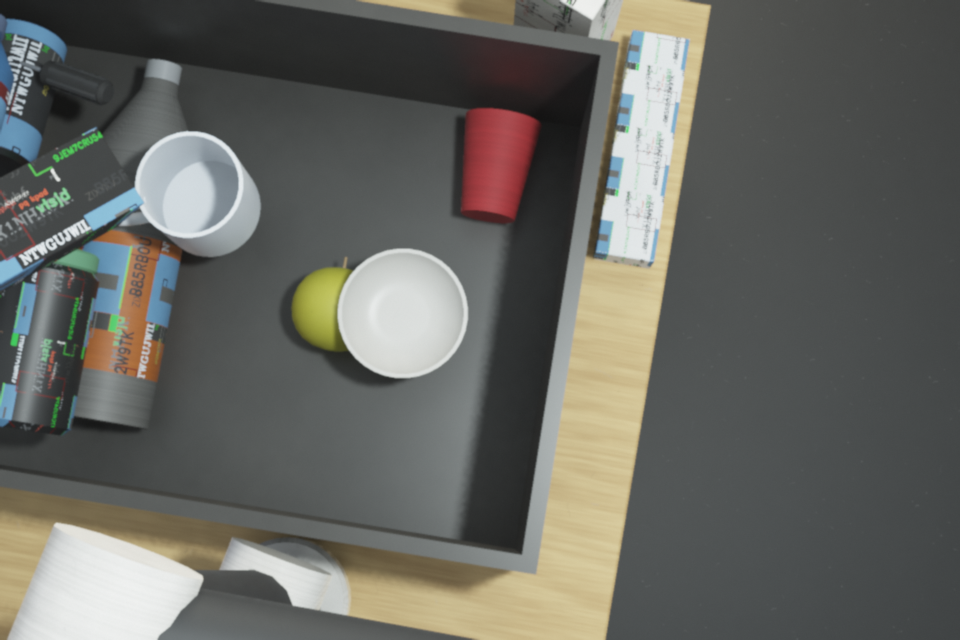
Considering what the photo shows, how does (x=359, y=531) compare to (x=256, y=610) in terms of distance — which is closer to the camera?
(x=256, y=610)

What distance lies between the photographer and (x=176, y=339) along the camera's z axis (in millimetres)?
1351

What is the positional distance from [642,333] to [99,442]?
0.481 meters

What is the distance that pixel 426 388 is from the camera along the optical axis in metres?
1.346

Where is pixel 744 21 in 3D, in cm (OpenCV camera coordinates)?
(40.0, -45.2, 234.2)

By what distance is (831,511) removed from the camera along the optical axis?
2.250 m

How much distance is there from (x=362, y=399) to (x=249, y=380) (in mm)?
100

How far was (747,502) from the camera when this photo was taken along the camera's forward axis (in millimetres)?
2251

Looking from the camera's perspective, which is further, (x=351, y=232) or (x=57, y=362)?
(x=351, y=232)

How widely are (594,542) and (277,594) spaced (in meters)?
0.352

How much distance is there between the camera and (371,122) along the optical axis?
54.17 inches

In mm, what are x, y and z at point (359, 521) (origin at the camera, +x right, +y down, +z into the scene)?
(-104, 173, 1331)

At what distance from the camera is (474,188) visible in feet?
4.310

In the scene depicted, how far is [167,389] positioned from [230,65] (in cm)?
28.9

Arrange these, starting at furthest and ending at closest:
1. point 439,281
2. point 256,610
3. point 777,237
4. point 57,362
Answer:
point 777,237
point 439,281
point 57,362
point 256,610

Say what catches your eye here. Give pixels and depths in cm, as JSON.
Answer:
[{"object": "box", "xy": [641, 149], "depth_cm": 133.9}, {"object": "jar", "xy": [46, 343], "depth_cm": 119.4}]

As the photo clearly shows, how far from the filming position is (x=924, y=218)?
2305 millimetres

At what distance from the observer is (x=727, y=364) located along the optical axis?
2276 mm
